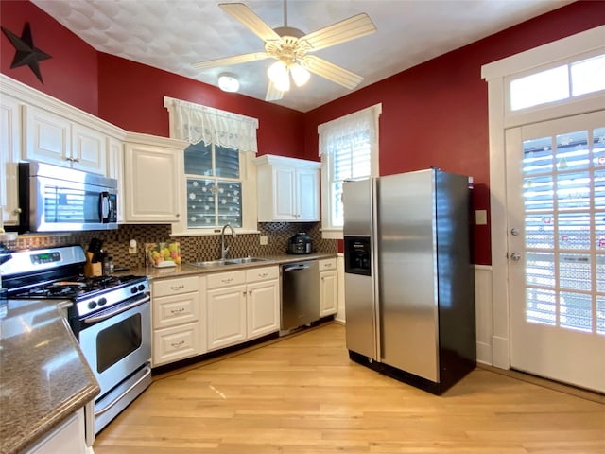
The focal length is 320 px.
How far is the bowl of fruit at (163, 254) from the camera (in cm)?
313.7
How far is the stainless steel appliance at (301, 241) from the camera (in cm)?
410.2
